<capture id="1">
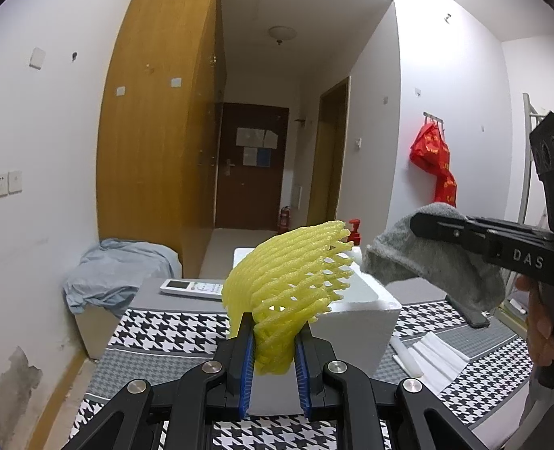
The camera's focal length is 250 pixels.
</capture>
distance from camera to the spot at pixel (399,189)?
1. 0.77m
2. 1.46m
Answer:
2
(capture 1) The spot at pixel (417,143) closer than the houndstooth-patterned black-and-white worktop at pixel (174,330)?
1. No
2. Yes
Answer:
1
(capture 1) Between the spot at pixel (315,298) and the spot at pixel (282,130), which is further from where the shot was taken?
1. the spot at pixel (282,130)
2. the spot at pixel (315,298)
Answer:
1
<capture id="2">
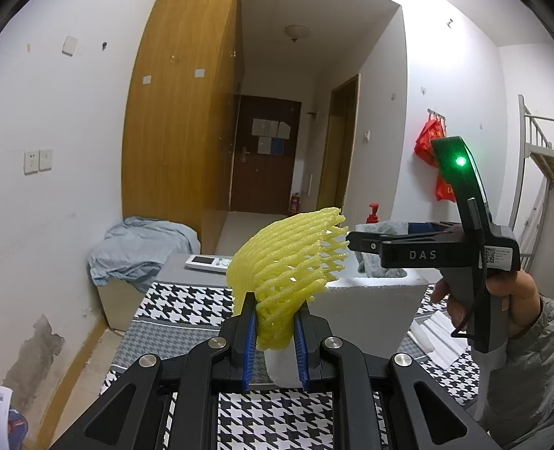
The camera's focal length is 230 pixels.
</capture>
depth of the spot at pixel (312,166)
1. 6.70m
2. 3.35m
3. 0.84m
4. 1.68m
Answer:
2
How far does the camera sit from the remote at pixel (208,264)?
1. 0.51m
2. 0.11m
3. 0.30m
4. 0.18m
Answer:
1
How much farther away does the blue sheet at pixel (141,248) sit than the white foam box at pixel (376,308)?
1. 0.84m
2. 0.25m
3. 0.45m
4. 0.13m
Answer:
1
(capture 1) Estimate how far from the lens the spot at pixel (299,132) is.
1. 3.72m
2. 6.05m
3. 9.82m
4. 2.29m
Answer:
1
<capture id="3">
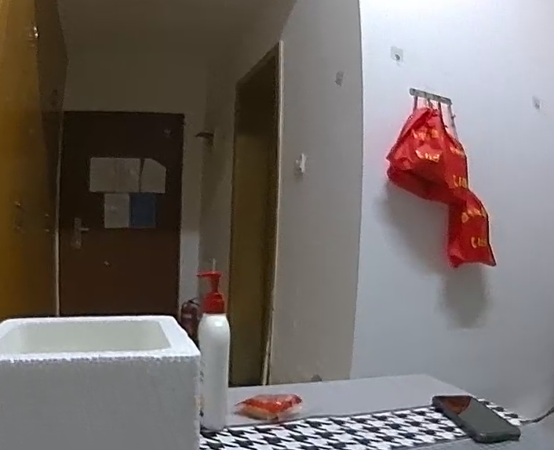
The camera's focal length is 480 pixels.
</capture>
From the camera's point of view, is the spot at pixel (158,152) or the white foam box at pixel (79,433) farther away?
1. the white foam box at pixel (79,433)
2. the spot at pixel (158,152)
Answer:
2
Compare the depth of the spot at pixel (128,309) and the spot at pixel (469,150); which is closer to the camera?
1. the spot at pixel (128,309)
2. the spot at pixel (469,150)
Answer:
2
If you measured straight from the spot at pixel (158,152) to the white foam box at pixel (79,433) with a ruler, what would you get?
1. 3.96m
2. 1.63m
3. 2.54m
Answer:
1
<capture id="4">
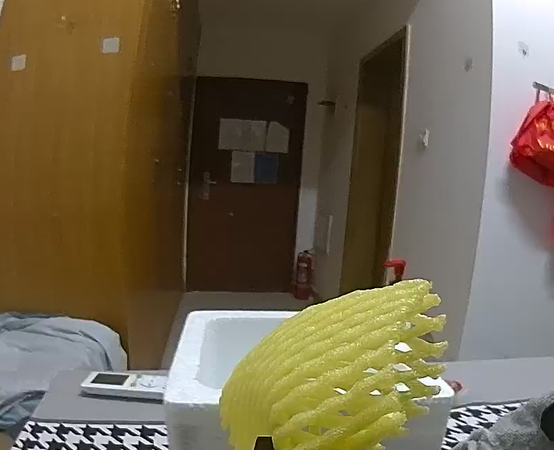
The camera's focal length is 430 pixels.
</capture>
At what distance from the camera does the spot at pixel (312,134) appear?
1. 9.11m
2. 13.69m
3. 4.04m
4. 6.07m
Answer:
3
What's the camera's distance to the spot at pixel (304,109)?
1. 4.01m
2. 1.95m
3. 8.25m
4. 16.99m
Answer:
1
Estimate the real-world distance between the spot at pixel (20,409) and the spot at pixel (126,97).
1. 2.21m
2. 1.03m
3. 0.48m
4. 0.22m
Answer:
2
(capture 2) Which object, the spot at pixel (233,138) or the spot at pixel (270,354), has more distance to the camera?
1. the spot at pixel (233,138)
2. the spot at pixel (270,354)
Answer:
1
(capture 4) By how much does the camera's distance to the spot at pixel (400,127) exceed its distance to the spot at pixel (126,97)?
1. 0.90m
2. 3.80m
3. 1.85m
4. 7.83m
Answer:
1
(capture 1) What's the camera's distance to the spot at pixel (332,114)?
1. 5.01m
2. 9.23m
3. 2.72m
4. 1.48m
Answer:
3
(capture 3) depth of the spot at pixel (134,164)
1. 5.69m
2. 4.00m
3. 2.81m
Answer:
2
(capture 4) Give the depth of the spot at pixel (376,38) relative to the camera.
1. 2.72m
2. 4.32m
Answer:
1
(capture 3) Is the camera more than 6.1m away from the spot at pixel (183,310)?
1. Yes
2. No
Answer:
2
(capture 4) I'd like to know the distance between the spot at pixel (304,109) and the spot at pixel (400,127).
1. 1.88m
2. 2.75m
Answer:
1
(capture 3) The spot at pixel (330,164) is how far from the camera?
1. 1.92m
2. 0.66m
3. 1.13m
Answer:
1
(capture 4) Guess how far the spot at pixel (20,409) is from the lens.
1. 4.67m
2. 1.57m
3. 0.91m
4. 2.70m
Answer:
3
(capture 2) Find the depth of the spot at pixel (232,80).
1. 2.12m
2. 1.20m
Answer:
1
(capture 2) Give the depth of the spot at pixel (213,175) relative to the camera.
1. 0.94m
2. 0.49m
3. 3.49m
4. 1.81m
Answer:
4
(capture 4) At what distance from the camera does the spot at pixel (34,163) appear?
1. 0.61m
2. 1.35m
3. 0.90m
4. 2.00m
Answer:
2
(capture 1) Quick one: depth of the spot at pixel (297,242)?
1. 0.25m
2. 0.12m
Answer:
2
